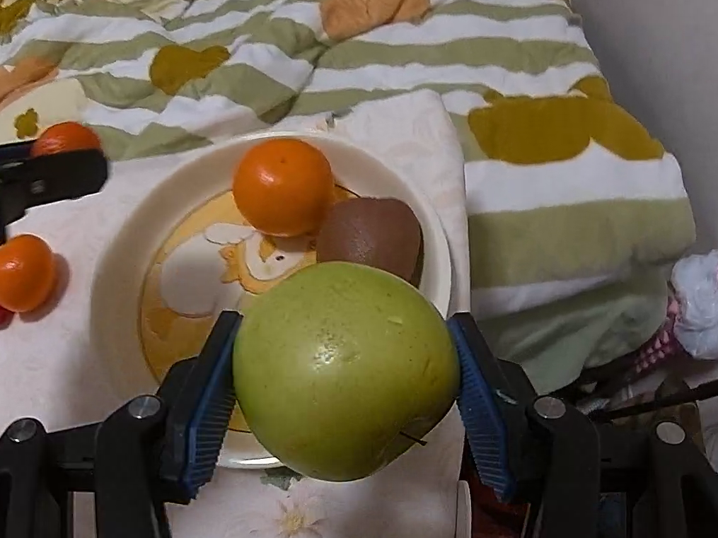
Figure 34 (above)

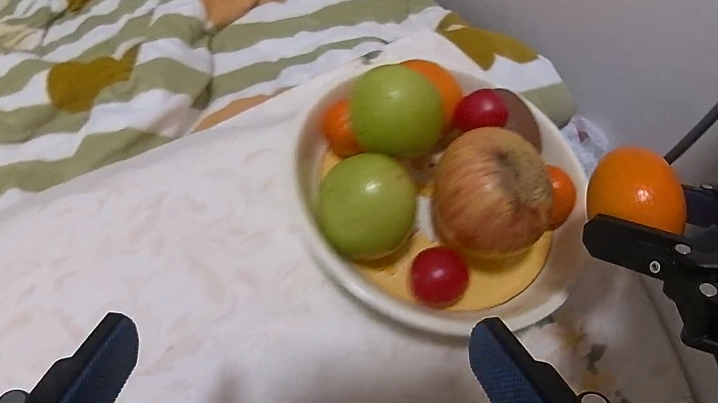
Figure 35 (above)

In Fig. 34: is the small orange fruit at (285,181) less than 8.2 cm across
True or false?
true

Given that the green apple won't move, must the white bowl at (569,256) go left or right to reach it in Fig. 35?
left

